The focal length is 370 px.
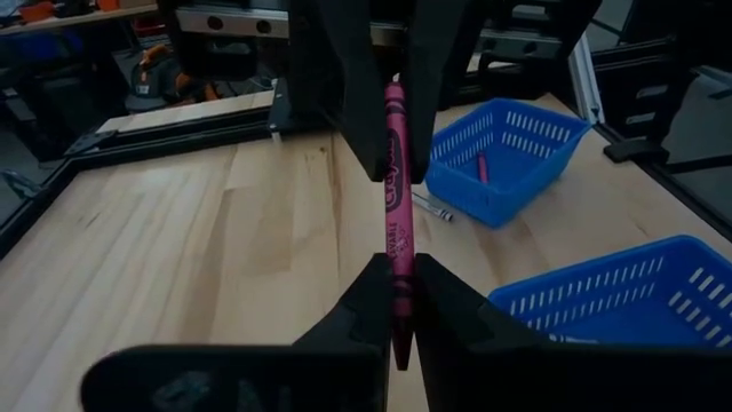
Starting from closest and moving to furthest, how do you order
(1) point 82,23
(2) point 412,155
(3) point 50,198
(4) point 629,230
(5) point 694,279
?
(2) point 412,155
(5) point 694,279
(4) point 629,230
(3) point 50,198
(1) point 82,23

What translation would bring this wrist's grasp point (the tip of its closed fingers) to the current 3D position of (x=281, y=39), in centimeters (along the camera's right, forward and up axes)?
(-4.8, 5.3, 9.4)

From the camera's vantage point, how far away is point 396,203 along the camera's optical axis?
111mm

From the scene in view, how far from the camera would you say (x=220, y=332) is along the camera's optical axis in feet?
1.01

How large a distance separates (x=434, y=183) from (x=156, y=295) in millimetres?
290

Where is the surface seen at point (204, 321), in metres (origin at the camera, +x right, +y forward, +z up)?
(-0.141, 0.318, -0.096)

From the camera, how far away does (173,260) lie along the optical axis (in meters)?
0.38

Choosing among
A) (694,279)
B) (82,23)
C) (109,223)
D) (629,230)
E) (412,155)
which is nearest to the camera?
(412,155)

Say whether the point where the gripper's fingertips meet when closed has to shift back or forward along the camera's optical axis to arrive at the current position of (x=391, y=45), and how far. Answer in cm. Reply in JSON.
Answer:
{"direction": "forward", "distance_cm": 5.4}

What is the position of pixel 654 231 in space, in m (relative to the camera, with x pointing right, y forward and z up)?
(0.256, 0.328, -0.020)

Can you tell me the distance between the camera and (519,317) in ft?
0.82

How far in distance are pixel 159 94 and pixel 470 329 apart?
2.24 m

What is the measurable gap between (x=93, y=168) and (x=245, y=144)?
0.24m

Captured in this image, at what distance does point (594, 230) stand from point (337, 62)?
30.9cm

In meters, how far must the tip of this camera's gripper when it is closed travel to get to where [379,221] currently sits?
0.28

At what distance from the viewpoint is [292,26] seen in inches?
5.70

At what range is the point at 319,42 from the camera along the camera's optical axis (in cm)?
14.8

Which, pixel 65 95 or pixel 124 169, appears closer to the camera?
pixel 124 169

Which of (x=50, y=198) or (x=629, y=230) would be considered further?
(x=50, y=198)

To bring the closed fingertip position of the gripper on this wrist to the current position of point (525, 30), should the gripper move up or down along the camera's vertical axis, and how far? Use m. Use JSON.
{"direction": "up", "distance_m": 0.102}

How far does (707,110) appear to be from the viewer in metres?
1.95

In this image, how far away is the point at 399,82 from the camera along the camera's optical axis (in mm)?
132

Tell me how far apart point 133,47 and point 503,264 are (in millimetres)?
3581

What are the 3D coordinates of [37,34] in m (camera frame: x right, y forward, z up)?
(-2.031, 2.254, 1.070)

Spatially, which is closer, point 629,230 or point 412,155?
point 412,155

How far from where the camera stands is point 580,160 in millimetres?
417

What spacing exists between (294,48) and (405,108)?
0.06 metres
